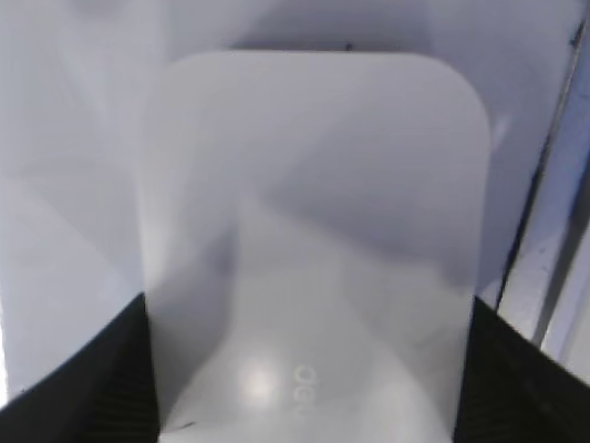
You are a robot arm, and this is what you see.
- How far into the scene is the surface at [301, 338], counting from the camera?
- 104 mm.
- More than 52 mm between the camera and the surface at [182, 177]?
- yep
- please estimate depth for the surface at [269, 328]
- It's about 104 mm away.
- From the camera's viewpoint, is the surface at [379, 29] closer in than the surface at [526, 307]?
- yep
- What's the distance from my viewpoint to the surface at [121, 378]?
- It's about 91 mm away.
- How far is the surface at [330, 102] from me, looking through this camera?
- The camera is 93 mm from the surface at [330, 102].
